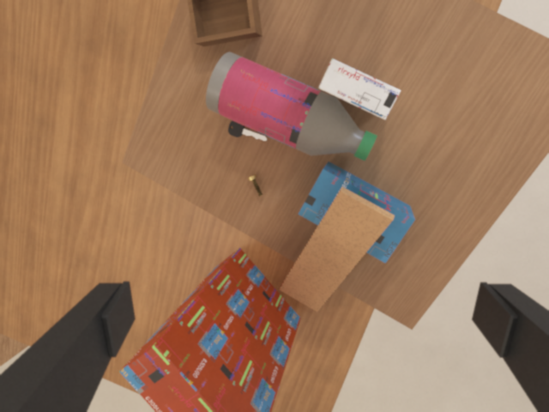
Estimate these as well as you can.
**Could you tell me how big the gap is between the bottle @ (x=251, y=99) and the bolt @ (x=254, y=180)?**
approximately 0.060m

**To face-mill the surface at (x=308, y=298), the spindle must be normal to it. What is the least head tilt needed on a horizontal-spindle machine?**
approximately 65 degrees

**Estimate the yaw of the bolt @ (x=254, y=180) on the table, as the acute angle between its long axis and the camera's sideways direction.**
approximately 63 degrees

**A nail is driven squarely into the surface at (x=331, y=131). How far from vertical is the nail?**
approximately 30 degrees

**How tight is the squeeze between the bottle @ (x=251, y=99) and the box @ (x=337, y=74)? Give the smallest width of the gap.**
approximately 0.005m

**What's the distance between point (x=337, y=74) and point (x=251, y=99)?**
approximately 0.135m

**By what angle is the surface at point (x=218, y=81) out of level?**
approximately 6 degrees

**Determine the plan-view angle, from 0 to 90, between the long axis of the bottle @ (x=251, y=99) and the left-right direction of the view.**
approximately 22 degrees

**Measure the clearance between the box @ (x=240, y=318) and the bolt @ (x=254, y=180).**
approximately 0.080m

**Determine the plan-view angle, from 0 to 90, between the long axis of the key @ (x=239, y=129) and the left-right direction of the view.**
approximately 18 degrees

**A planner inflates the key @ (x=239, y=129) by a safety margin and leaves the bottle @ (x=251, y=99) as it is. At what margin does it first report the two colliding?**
approximately 0.015m

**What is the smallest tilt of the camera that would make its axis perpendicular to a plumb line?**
approximately 70 degrees

